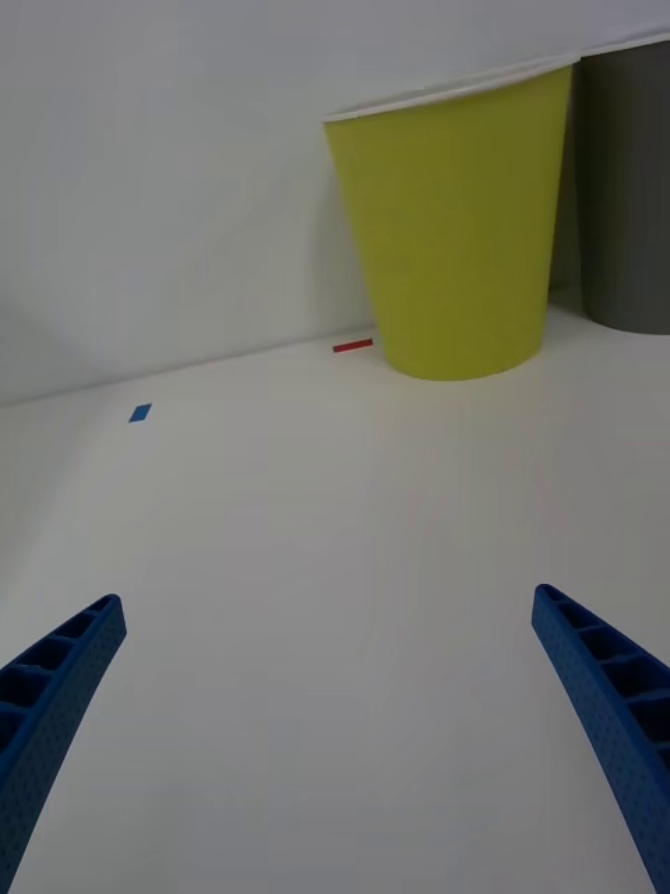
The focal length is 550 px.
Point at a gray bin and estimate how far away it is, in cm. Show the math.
Location: (627, 180)
Edge pixels: (621, 52), (621, 328)
Size in the image = 328 - 52 = 276 px
Physical size: about 22.2 cm
Depth = focal length * physical size / size in the image = 550 * 22.2 / 276 = 44.2 cm
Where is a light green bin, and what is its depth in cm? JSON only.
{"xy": [452, 231], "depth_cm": 42.3}
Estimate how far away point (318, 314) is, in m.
0.648
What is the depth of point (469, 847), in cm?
19.7
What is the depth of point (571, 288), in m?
0.630
